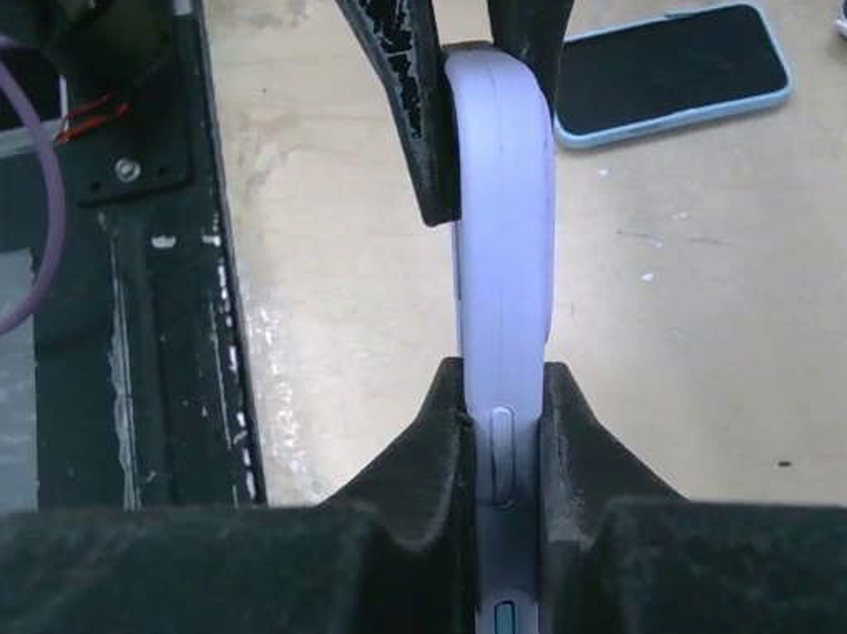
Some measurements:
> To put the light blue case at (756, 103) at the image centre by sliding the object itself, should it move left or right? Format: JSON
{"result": "left"}
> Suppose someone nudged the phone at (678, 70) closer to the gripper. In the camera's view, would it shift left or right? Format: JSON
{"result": "left"}
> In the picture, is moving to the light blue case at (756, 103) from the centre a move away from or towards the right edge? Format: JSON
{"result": "towards"}
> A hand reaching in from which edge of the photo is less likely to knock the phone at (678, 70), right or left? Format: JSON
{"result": "left"}
